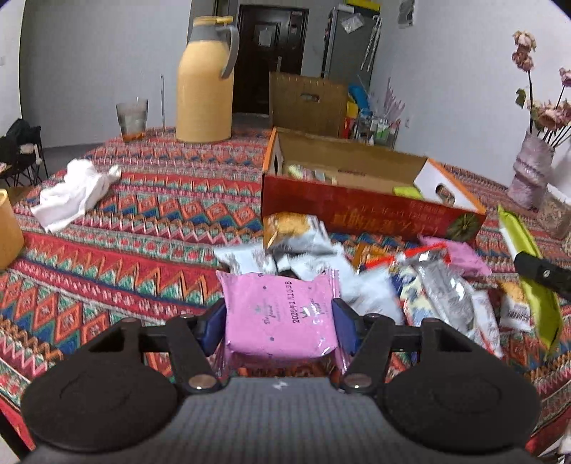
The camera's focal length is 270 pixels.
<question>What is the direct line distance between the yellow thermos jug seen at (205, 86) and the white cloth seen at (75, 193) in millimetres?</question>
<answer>approx 363 millimetres</answer>
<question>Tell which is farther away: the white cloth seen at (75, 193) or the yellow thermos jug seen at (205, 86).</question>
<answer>The yellow thermos jug.</answer>
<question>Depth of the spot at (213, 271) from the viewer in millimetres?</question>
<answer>The camera is 258 millimetres from the spot at (213, 271).</answer>
